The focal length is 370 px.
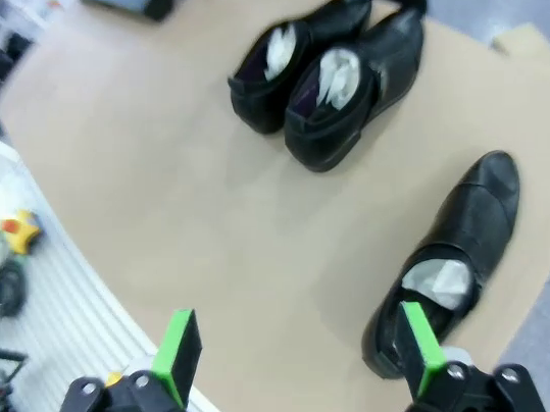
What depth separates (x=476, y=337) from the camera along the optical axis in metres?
0.34

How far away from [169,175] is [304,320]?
0.28 meters

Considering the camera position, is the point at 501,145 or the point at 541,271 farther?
the point at 501,145

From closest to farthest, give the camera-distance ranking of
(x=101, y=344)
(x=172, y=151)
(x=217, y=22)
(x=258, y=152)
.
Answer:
(x=258, y=152), (x=172, y=151), (x=217, y=22), (x=101, y=344)

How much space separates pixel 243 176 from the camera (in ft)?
1.57

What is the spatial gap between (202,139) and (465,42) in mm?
401

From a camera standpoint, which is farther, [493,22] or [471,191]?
[493,22]

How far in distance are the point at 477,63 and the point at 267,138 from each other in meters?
0.30

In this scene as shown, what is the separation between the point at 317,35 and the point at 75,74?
54.9 centimetres

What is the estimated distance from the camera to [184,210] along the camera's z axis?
1.610ft

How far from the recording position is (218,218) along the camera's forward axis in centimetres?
47.1

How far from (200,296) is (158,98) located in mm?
328

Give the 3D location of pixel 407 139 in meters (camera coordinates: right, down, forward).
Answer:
(0.160, -0.081, 0.425)

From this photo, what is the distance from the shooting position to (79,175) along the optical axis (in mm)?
579

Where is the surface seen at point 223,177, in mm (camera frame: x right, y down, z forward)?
(-67, -37, 486)

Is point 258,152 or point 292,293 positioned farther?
point 258,152

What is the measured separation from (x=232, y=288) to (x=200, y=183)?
5.91 inches

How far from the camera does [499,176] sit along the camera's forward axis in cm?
34.8

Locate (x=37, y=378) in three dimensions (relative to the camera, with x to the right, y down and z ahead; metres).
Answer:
(-0.546, 0.390, 0.656)

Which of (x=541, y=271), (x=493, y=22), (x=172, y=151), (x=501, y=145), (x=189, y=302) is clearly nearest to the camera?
(x=541, y=271)

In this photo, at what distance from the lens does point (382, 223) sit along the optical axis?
1.333ft

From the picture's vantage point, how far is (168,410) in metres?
0.08

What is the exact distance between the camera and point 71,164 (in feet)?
1.95
